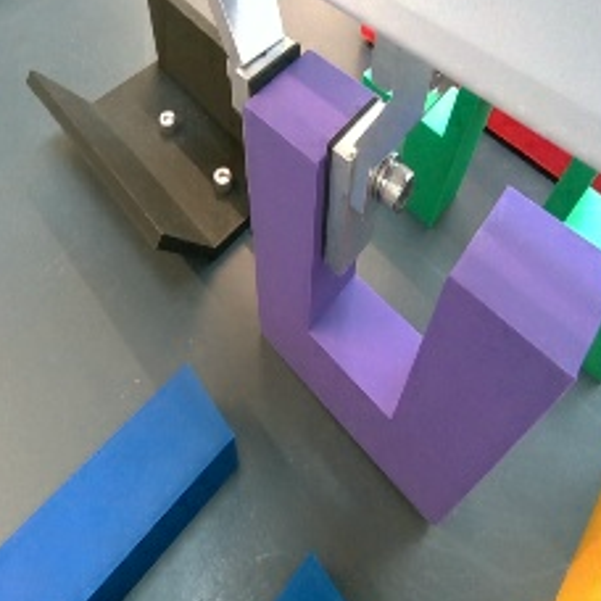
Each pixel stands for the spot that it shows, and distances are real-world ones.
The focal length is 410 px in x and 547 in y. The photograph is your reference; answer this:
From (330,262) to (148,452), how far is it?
0.273ft

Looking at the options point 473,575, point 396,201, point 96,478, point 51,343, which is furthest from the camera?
point 51,343

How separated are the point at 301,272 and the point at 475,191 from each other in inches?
5.90

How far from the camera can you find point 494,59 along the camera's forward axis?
0.064 meters

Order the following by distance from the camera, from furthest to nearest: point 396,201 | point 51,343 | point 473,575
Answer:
point 51,343, point 473,575, point 396,201

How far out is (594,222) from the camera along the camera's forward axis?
0.610 feet

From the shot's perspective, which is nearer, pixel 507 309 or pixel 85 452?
pixel 507 309

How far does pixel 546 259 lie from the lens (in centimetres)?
10.1

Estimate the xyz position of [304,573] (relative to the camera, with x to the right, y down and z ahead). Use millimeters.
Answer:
(1, 66, 133)

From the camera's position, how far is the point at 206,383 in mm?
190

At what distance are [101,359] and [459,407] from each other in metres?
0.157

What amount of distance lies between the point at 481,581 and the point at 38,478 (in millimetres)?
183

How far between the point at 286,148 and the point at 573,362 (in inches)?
3.25

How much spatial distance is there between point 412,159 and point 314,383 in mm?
107

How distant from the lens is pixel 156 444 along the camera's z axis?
0.147 metres

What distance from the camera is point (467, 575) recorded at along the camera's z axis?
6.51 inches

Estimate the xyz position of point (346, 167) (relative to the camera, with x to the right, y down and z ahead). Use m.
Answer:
(0.013, -0.028, 0.114)

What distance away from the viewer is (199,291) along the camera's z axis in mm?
209

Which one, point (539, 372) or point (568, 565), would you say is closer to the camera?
point (539, 372)

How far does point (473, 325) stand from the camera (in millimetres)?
102

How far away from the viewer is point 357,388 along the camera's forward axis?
16.1cm

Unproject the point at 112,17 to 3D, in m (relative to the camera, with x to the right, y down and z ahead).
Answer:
(-0.142, -0.160, 0.300)
